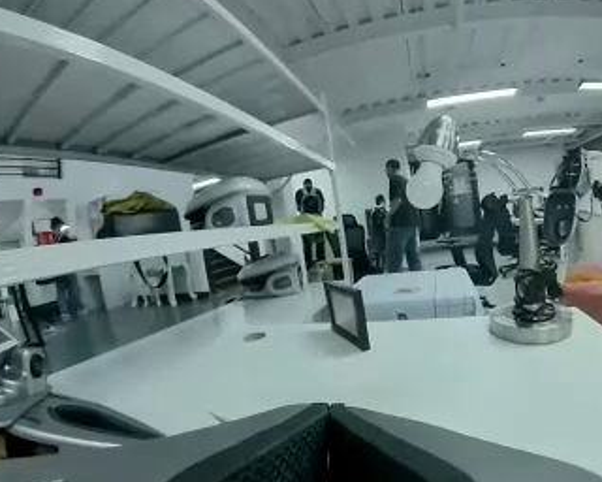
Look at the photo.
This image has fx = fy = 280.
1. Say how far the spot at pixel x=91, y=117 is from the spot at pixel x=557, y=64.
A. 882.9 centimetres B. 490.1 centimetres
B.
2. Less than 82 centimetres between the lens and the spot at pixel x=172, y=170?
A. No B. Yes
A.
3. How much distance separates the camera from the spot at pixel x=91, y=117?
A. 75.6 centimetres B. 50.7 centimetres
A.
